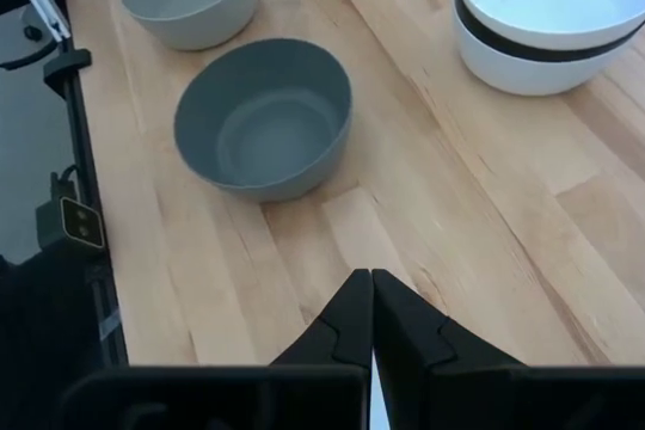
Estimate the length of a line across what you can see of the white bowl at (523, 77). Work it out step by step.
Actual size ≈ 12.4 cm
Edge pixels: (457, 42), (606, 65)
Size in the image = √((606 - 457)² + (65 - 42)²) = 151 px
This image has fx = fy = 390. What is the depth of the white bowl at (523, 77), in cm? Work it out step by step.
Depth = focal length · actual size / size in the image = 390 · 12.4 / 151 = 32.0 cm
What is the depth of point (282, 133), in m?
0.39
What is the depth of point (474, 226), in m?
0.32
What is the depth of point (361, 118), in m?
0.38
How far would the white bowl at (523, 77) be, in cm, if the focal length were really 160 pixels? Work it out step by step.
Depth = focal length · actual size / size in the image = 160 · 12.4 / 151 = 13.1 cm
